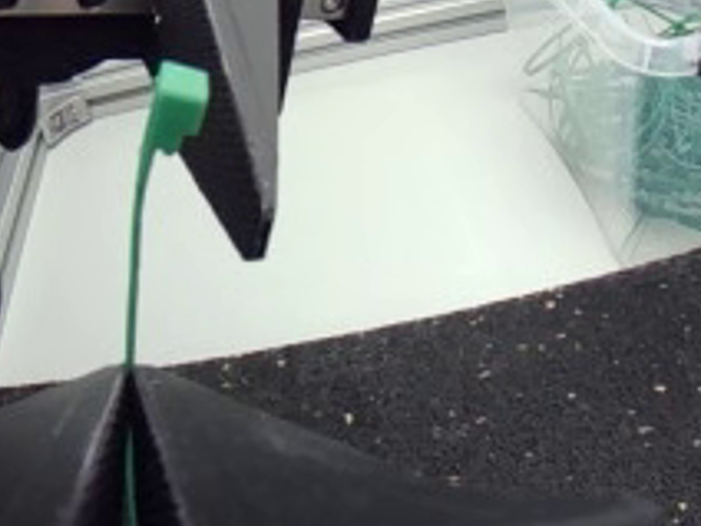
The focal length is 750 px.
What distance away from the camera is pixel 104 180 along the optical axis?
63.0cm

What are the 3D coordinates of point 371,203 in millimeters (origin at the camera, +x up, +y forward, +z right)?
(44, 561, 16)

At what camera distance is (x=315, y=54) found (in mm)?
714

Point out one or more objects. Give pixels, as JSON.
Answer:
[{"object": "transparent bin", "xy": [560, 18]}]

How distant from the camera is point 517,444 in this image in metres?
0.38

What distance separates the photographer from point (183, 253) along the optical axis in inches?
21.46

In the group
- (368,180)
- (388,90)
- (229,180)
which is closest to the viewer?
(229,180)

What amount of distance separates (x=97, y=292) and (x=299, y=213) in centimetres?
16.0

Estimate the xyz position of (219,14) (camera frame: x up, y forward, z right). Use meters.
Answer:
(0.046, 0.132, -0.023)

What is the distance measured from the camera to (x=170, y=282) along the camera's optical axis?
0.52 m

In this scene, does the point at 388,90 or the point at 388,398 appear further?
the point at 388,90

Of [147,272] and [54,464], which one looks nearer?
[54,464]

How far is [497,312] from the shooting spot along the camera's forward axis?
45.0 cm

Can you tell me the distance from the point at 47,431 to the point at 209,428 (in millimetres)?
16

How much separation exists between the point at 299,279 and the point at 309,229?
51mm

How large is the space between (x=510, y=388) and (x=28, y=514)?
0.39 m

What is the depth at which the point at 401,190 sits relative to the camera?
0.57 meters

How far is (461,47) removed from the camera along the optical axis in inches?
28.07
